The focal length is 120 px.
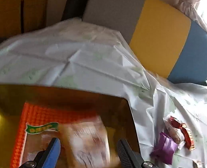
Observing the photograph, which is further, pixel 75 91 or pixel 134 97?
pixel 134 97

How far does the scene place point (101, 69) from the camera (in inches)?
13.22

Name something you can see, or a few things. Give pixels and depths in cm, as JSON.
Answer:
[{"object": "orange packet", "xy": [37, 120], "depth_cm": 16.9}, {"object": "crumb snack bag", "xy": [87, 146], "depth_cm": 13.6}]

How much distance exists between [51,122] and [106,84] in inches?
6.50

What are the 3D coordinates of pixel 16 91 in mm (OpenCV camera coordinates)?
(-152, 7, 175)

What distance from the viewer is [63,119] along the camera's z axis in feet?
0.594

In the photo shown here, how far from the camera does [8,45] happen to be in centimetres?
33.2

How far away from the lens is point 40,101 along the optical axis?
0.638ft

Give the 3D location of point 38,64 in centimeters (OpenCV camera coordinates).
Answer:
(-16.7, -5.7, 29.0)

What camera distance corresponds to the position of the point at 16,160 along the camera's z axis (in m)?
0.111

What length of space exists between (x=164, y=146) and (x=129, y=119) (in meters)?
0.093

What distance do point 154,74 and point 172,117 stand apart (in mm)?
636

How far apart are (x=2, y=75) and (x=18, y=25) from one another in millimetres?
793

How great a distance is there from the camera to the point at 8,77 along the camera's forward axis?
23.4cm

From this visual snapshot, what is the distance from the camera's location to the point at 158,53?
2.637 ft

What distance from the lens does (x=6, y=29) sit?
616 millimetres

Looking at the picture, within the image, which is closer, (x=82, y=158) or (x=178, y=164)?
(x=82, y=158)

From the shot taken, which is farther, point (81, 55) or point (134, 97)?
point (81, 55)
